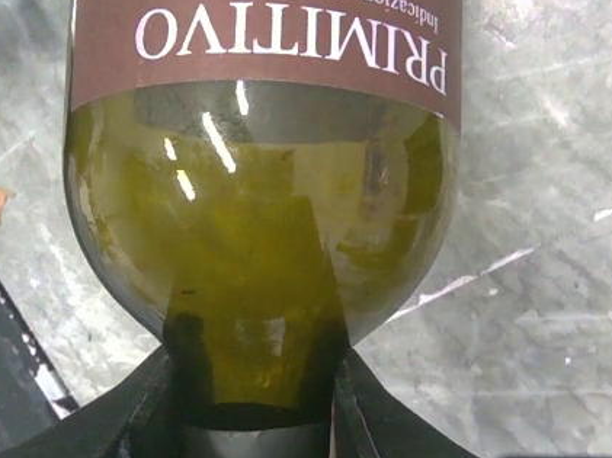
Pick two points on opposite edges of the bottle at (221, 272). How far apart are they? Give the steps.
Actual span ≈ 5.8 cm
Edges: (97, 271), (424, 274)
Span in pixels = √((424 - 97)² + (274 - 271)²) = 327 px
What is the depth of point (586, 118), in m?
0.207
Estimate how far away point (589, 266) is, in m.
0.219
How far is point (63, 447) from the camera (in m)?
0.082
